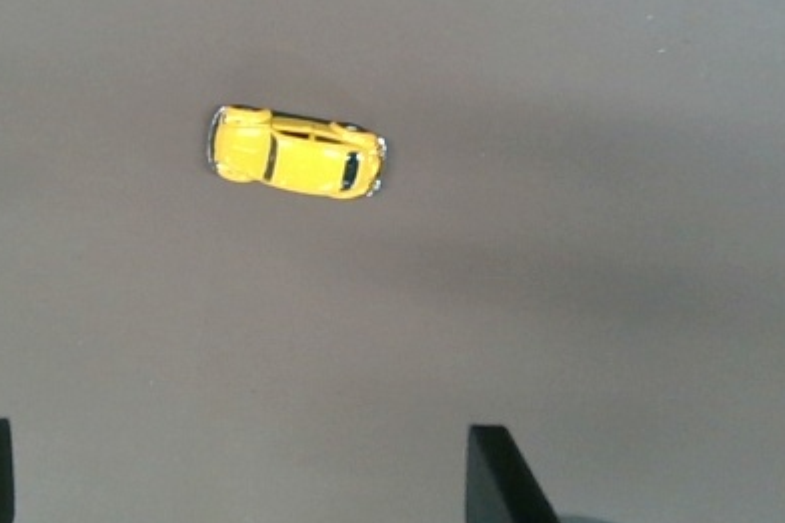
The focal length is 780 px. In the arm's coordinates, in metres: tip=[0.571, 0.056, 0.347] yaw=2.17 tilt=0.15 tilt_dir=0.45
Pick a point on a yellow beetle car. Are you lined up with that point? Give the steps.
Yellow beetle car: pixel (299, 155)
Where the gripper would land: (286, 114)
Error right in the image ≈ 0.007 m
Error up in the image ≈ -0.019 m
Image right, in the arm's axes = (cos(yaw), sin(yaw)) = (cos(2.17), sin(2.17)) = (-0.564, 0.826)
Image up, in the arm's axes = (-sin(yaw), cos(yaw)) = (-0.826, -0.564)
Move = error right × image right + error up × image up = 0.007 × (-0.564, 0.826) + (-0.019) × (-0.826, -0.564) = (0.012, 0.016) m
Goal = tip + move = (0.571, 0.056) + (0.012, 0.016) = (0.583, 0.072) m
Distance to move = √(0.012² + 0.016²) = 0.02000 m
Lined up (within 0.02 m)? 0.02000 ≥ 0.02, so no
